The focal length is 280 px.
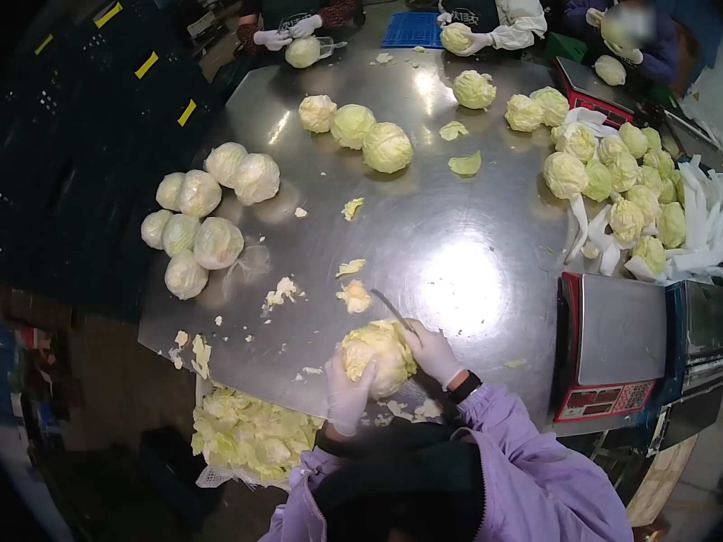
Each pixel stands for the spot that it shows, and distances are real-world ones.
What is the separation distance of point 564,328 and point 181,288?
929mm

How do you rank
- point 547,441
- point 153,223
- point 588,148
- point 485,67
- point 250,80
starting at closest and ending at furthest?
point 547,441, point 588,148, point 153,223, point 485,67, point 250,80

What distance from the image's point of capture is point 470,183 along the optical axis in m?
0.637

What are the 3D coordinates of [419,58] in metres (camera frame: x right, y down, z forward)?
(0.212, -0.824, 0.829)

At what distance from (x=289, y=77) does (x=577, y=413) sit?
56.82 inches

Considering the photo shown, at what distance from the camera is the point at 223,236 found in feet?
2.026

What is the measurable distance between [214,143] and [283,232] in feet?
1.917

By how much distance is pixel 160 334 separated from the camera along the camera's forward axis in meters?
0.698

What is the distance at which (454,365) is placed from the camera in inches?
16.44

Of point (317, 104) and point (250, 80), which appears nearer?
point (317, 104)

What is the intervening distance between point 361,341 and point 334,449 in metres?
0.193

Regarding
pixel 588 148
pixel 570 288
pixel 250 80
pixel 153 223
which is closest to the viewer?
pixel 570 288

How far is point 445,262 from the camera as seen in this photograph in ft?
1.931

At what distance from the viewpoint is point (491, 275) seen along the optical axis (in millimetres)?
559

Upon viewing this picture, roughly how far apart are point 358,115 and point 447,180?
0.921 feet

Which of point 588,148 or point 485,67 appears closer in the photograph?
point 588,148

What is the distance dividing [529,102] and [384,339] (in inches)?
29.11

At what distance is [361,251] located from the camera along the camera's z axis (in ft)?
2.093

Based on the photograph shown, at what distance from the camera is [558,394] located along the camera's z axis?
42.2 centimetres

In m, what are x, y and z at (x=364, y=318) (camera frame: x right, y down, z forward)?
(0.007, 0.103, 0.594)

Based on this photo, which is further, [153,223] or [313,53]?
[313,53]

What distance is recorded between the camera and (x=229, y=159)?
686 millimetres

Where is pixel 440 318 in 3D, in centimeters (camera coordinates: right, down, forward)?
(16.3, 10.0, 55.6)
